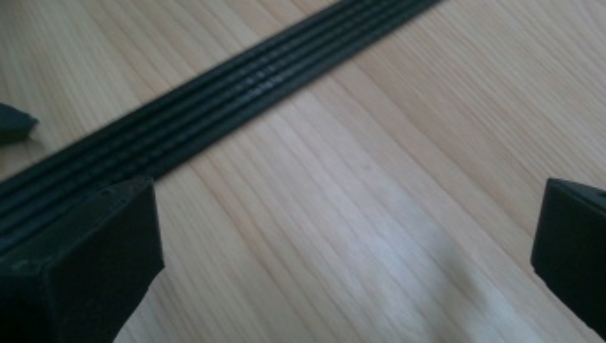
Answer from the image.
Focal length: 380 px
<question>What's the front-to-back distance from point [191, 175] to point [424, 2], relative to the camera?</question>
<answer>1.0 in more distance.</answer>
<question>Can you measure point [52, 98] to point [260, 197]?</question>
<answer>Somewhere around 3.6 in.</answer>
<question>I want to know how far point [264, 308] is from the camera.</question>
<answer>The camera is 4.6 in from point [264, 308].</answer>
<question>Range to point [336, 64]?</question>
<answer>About 5.9 in from the camera.</answer>
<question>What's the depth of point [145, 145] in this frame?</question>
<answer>Looks like 5.3 in.</answer>
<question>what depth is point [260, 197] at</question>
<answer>The camera is 5.1 in from point [260, 197].</answer>
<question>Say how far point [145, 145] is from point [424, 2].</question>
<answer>5.0 in</answer>
